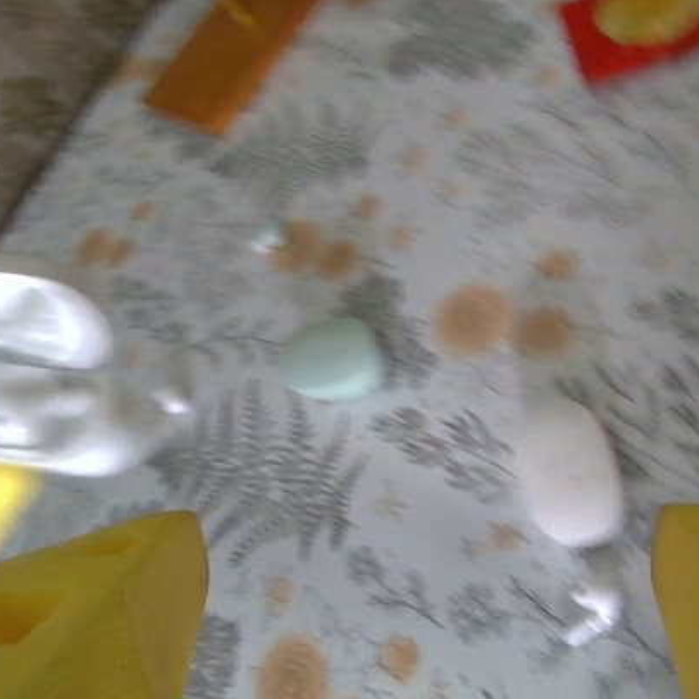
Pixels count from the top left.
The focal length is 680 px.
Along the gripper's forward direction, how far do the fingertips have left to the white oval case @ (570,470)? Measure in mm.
That'd be 144 mm.

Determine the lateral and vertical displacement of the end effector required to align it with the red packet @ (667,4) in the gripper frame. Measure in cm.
In the tool frame, pointing the fingers straight at the red packet @ (667,4) calls for a shift of 13.7 cm right and 5.6 cm up.

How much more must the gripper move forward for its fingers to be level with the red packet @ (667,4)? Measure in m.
About 0.329 m, forward only.

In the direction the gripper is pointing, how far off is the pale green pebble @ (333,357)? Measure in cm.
About 23.6 cm.

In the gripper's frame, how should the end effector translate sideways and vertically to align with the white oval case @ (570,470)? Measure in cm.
The gripper should go 6.0 cm right and 11.0 cm down.

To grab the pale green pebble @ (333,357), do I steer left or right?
From what I can see, left.

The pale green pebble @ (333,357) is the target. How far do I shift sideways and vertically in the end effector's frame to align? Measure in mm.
You'd move 46 mm left and 112 mm down.

